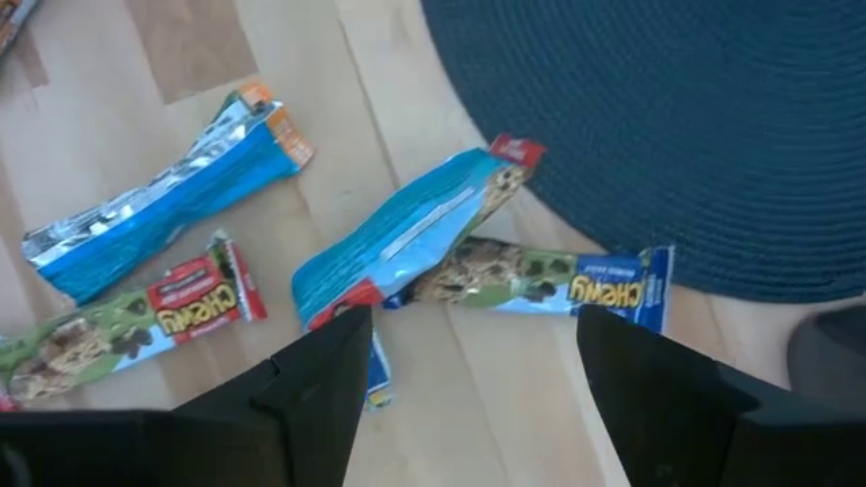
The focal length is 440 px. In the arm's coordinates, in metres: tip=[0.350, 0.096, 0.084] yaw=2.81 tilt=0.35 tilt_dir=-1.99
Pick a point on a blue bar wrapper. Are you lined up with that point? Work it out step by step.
Blue bar wrapper: at (251, 149)
Where the gripper would land: (451, 288)
Error right in the image ≈ -0.085 m
Error up in the image ≈ 0.059 m
Image right, in the arm's axes = (cos(yaw), sin(yaw)) = (cos(2.81), sin(2.81)) = (-0.946, 0.326)
Image up, in the arm's axes = (-sin(yaw), cos(yaw)) = (-0.326, -0.946)
Move = error right × image right + error up × image up = -0.085 × (-0.946, 0.326) + 0.059 × (-0.326, -0.946) = (0.061, -0.084) m
New position = tip + move = (0.350, 0.096) + (0.061, -0.084) = (0.411, 0.012) m
Distance to move = √(0.061² + (-0.084)²) = 0.104 m
Lined up (within 0.02 m)? 0.104 ≥ 0.02, so no
